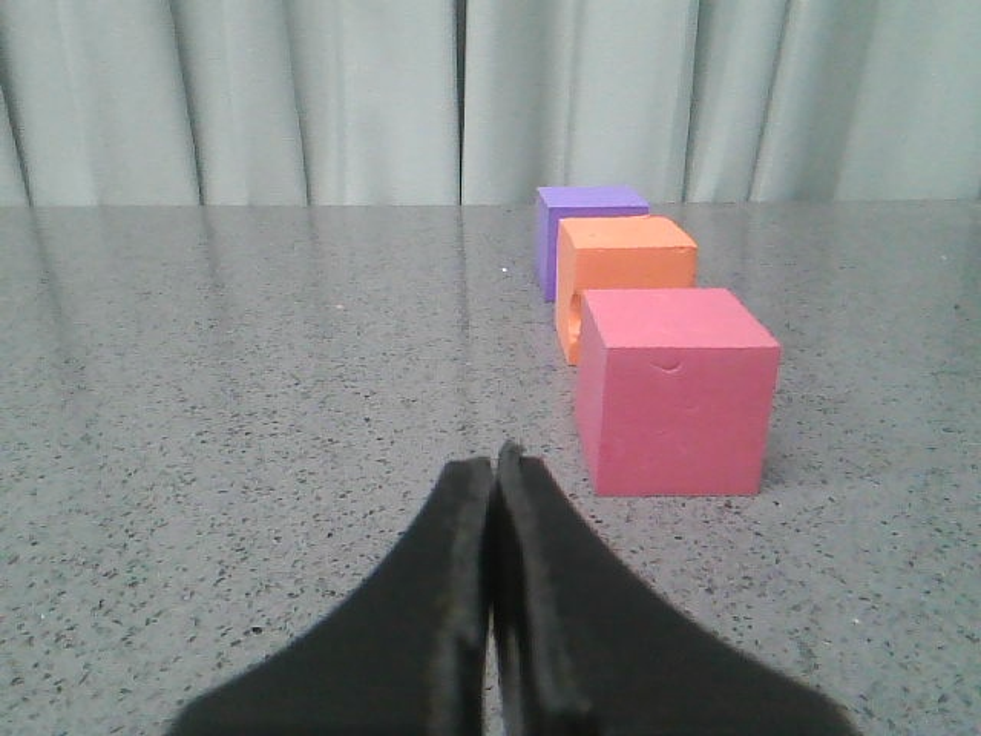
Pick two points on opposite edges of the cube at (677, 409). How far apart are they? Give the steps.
Actual size ≈ 8.1 cm
Edges: (677, 289), (677, 494)
Size in pixels = 494 - 289 = 205 px
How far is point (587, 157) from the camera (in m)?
0.701
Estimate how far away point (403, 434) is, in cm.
31.6
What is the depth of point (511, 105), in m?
0.680
